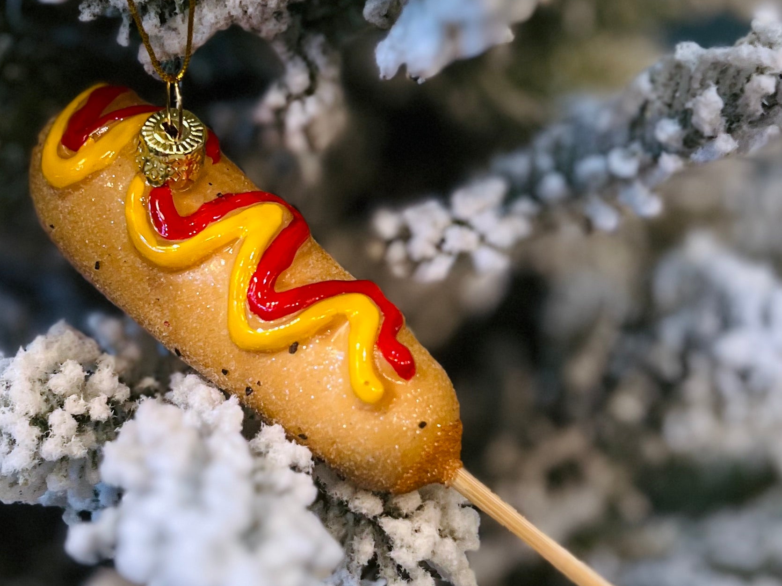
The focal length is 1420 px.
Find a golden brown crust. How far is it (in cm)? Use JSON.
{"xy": [257, 377], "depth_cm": 19.5}
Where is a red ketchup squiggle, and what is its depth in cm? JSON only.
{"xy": [281, 263], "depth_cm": 19.8}
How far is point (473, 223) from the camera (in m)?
0.23
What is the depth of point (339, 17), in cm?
21.8
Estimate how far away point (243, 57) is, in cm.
24.8
